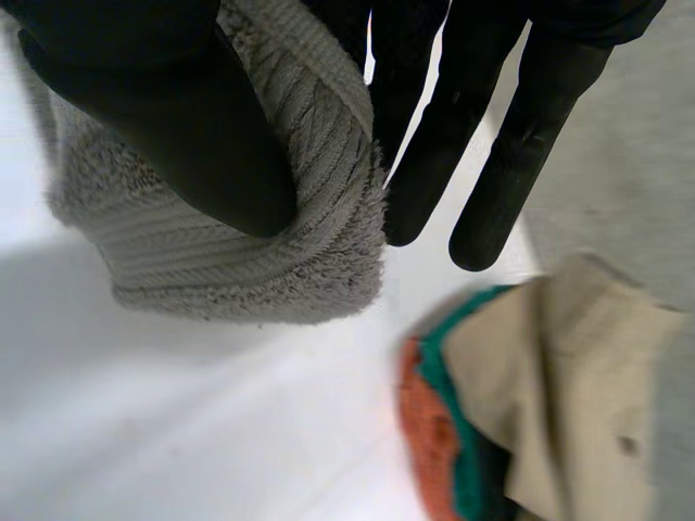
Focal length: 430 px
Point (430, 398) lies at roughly 14.9 in from the camera.
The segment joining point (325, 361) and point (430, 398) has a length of 3.9 in.
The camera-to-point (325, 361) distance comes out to 14.4 in.
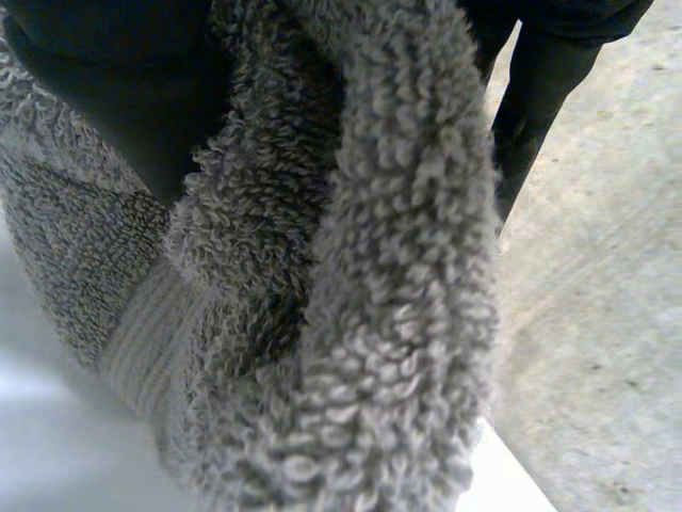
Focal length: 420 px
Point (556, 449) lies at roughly 20.3 in from the camera.
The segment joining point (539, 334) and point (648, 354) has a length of 4.7 in.
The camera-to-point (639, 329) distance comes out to 19.7 in.
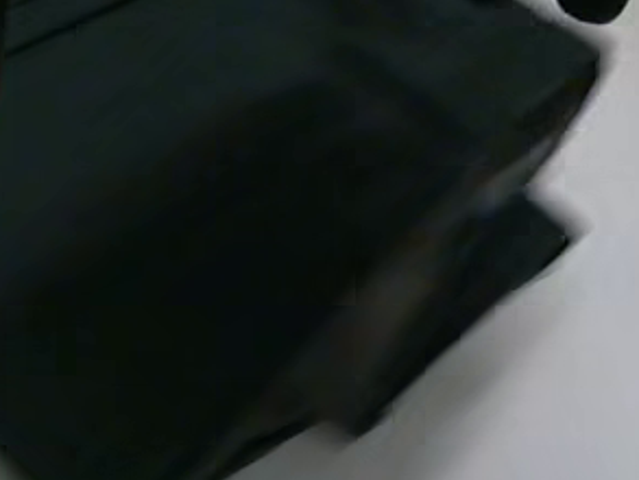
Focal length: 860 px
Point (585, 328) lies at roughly 11.3 in from the camera.
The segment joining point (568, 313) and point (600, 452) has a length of 2.2 in.
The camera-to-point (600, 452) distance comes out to 9.8 in.
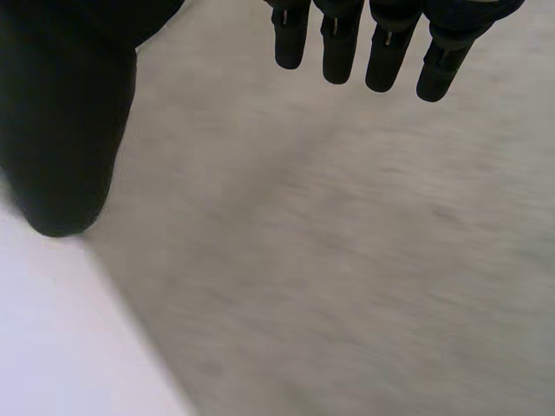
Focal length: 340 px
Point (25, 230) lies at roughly 25.8 in from the camera.
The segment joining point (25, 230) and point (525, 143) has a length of 38.1 in.
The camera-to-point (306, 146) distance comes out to 27.9 in.
